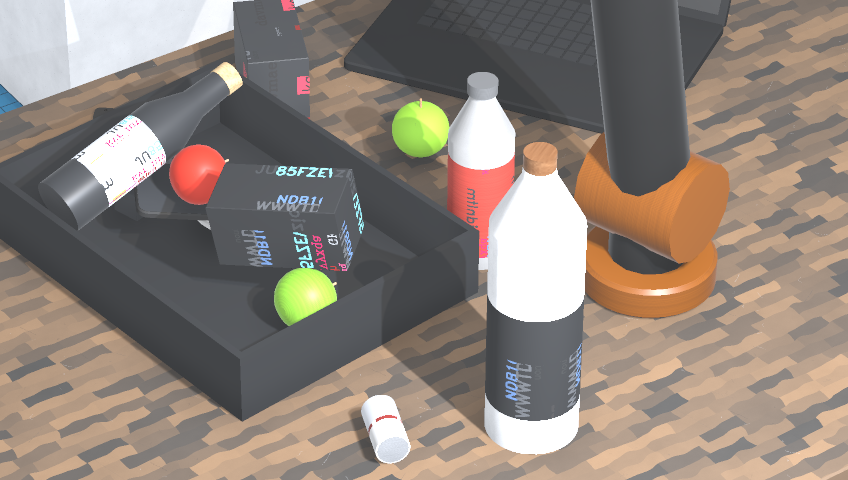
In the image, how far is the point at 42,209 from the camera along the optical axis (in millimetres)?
3226

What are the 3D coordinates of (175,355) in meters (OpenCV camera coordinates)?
(-0.236, 0.110, 3.132)

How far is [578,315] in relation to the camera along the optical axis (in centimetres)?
298.1

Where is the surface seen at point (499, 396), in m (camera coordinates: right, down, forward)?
(0.069, 0.144, 3.026)

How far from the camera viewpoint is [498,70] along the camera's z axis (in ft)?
11.615

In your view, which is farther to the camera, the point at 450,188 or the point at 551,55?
the point at 551,55

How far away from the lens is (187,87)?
134.42 inches

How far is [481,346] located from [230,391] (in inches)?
10.19

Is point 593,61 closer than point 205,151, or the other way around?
point 205,151

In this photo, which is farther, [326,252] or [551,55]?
[551,55]

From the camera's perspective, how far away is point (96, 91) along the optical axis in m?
3.525

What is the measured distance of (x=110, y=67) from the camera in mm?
4645

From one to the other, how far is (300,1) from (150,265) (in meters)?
1.569

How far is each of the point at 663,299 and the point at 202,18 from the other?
1642 mm

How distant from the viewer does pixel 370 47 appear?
11.728 ft

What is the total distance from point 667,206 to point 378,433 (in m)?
0.361

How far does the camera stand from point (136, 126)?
325.5 centimetres
